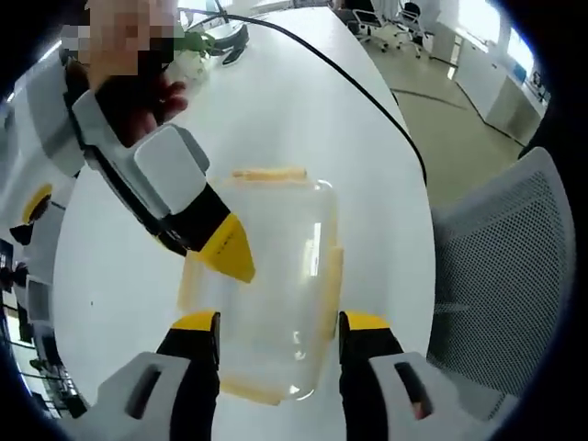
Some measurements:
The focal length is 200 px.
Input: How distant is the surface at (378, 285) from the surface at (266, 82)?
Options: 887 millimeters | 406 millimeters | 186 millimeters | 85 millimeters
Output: 406 millimeters
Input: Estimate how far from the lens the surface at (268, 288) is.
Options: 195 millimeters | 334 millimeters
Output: 195 millimeters
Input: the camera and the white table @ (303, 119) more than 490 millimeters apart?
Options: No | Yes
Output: No
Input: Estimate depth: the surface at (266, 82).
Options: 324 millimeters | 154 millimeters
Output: 324 millimeters
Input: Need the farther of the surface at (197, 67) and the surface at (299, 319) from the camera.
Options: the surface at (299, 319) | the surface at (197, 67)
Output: the surface at (197, 67)
